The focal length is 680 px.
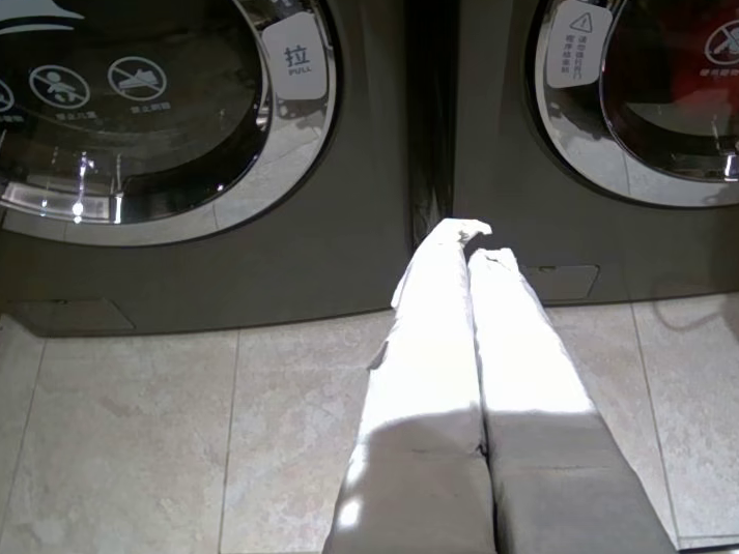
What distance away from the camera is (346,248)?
99.4 cm

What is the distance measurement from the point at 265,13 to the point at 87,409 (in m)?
0.79

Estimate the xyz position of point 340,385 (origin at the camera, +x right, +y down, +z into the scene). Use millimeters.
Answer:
(-48, 180, 1129)

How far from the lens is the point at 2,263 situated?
3.158 ft

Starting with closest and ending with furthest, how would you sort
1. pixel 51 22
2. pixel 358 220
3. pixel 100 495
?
1. pixel 51 22
2. pixel 358 220
3. pixel 100 495

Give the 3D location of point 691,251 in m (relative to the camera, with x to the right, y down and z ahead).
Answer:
(0.486, -0.040, 1.006)

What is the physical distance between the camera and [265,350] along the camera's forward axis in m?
1.17

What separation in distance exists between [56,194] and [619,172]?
26.22 inches

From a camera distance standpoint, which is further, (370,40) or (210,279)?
(210,279)

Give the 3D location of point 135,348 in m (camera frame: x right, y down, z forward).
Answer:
(-0.405, 0.124, 1.196)

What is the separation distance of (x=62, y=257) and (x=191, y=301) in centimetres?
20.4

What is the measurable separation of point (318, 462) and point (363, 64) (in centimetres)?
63.4

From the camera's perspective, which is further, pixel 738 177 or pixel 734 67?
pixel 738 177

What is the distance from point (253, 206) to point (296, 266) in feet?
0.58

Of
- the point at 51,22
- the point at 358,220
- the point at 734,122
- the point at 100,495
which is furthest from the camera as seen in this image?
the point at 100,495

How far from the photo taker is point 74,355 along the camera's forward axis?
1.20 m

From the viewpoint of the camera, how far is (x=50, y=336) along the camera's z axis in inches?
46.51

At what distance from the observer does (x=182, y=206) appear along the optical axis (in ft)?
2.80

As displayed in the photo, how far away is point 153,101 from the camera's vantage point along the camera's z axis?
714 millimetres

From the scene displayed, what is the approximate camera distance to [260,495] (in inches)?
41.41

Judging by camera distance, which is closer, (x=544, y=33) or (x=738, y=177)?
(x=544, y=33)

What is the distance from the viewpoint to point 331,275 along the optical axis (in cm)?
105.5

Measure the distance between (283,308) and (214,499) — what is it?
0.32 metres
